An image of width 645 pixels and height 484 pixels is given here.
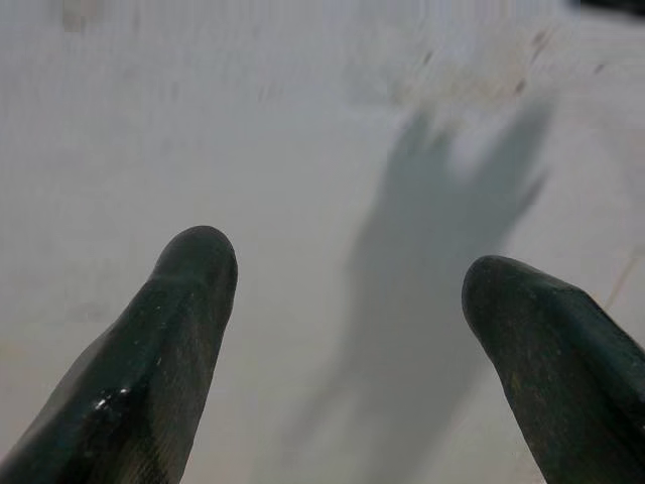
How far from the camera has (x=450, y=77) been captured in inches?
9.12

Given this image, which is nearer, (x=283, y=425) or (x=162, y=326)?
(x=162, y=326)

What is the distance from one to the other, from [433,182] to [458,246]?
0.06 m

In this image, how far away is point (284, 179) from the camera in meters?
0.25

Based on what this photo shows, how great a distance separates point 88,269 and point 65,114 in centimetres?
10.0

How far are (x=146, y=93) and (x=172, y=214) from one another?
0.07m

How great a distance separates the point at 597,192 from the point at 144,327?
0.34 meters

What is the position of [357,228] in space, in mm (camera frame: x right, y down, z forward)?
(25, -9, 280)

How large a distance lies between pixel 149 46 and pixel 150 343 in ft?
0.59

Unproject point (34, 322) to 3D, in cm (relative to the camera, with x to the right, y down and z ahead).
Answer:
(-19.2, 5.4, 27.3)

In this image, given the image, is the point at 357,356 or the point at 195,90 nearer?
the point at 195,90

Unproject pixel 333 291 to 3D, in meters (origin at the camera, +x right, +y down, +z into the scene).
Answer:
(0.010, 0.038, 0.311)

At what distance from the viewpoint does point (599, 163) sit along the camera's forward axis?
11.31 inches

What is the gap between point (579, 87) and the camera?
0.820 ft

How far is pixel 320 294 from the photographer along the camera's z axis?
310mm

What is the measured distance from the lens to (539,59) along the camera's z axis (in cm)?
23.5

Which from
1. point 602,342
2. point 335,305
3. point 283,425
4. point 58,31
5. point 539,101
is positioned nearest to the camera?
point 602,342

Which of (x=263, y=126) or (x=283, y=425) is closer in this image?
(x=263, y=126)

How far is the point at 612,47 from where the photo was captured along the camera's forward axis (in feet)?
0.78

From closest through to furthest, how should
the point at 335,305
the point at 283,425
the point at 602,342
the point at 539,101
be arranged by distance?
the point at 602,342
the point at 539,101
the point at 335,305
the point at 283,425

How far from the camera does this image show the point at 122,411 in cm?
5.5

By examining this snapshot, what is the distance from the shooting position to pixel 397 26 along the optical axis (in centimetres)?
21.1
